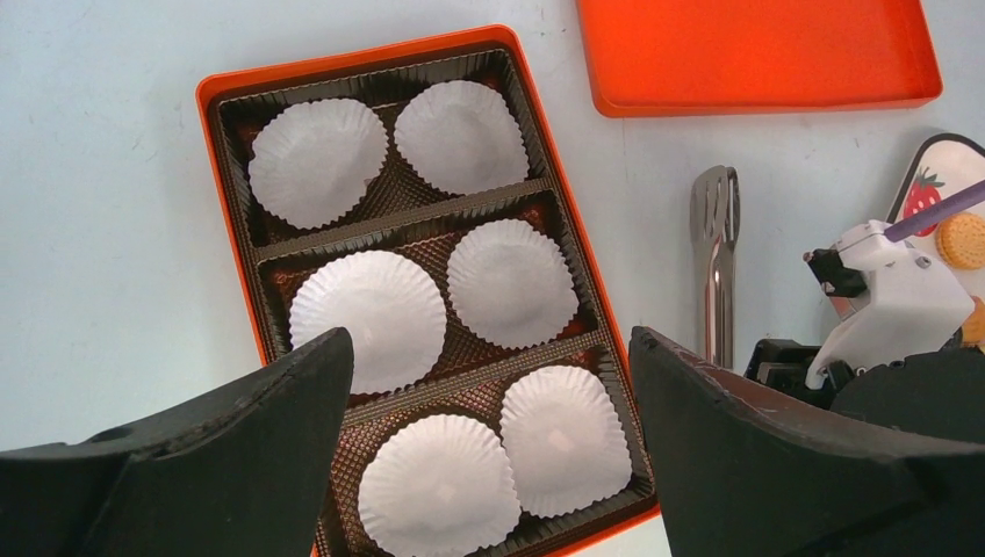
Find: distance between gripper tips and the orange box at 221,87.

roughly 25.4 cm

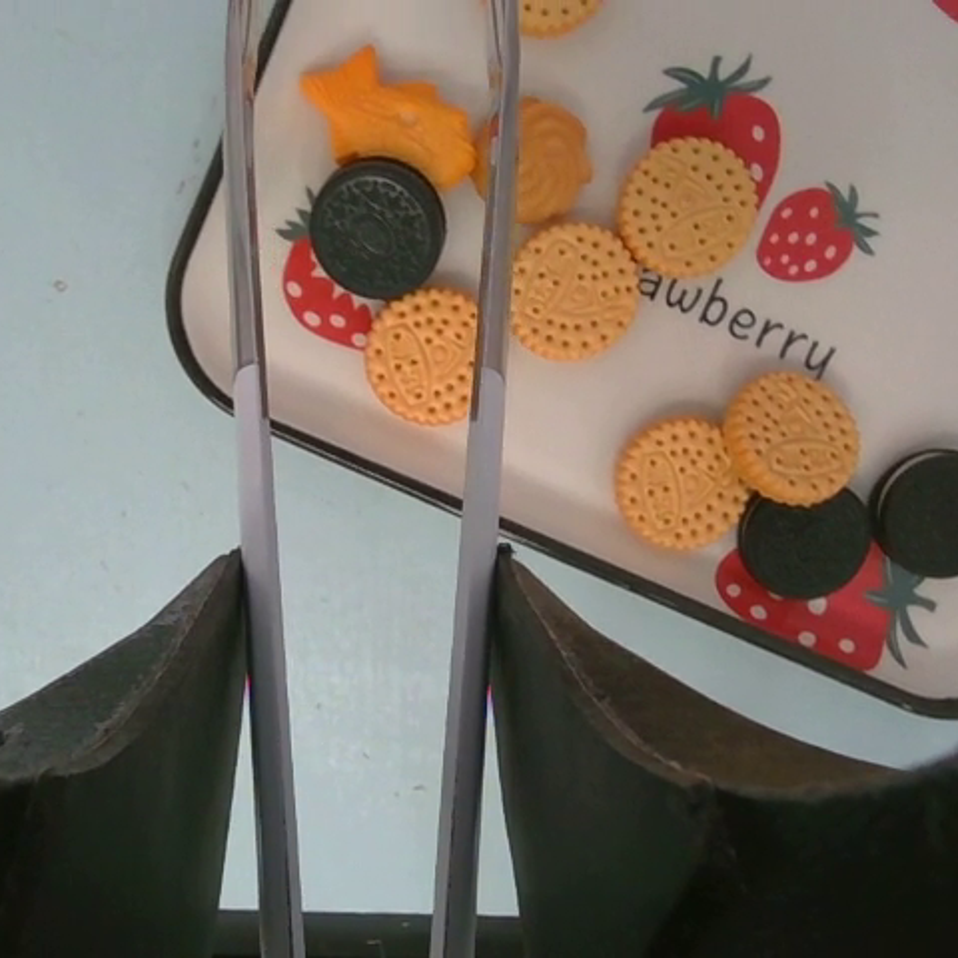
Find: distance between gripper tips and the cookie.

roughly 16.4 cm

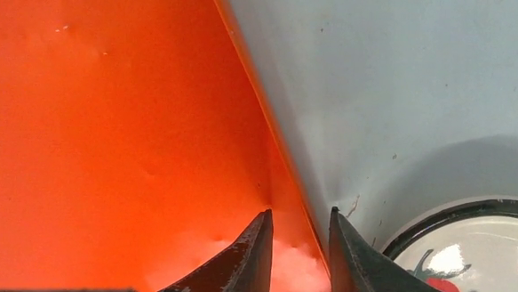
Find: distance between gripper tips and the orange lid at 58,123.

roughly 10.0 cm

